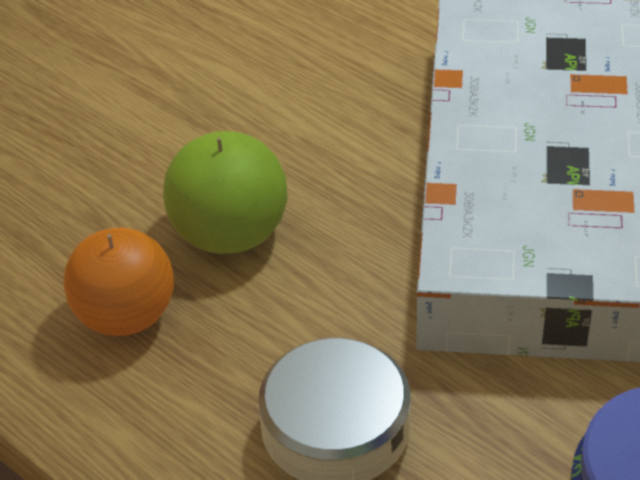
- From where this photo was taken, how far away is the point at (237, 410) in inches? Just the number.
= 34.2
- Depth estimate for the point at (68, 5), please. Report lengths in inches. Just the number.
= 44.7
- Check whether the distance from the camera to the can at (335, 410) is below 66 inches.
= Yes
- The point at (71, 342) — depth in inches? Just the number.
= 35.8
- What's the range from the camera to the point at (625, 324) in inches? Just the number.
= 33.7
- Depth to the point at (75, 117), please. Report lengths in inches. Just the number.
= 41.3
